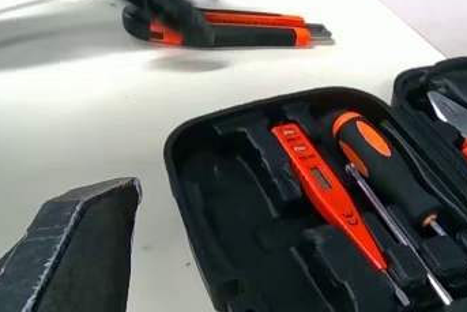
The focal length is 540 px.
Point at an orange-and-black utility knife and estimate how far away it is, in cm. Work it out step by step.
Position in the image: (233, 27)
Edges: (226, 48), (227, 10)
Size in the image = √((227 - 226)² + (48 - 10)²) = 38 px
True size ≈ 2.7 cm
Distance = focal length × true size / size in the image = 540 × 2.7 / 38 = 38.4 cm
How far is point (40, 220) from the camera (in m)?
0.07
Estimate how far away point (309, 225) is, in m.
0.27
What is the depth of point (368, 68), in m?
0.41
